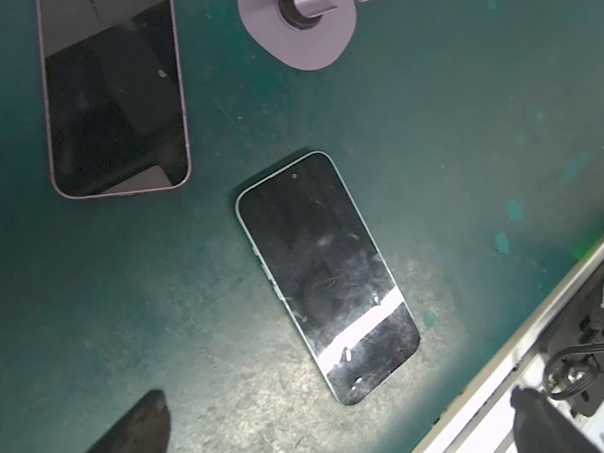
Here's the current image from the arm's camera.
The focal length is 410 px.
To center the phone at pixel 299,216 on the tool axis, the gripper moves 0.9 in to the left and 1.9 in down.
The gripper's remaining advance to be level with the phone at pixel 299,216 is 6.6 in.
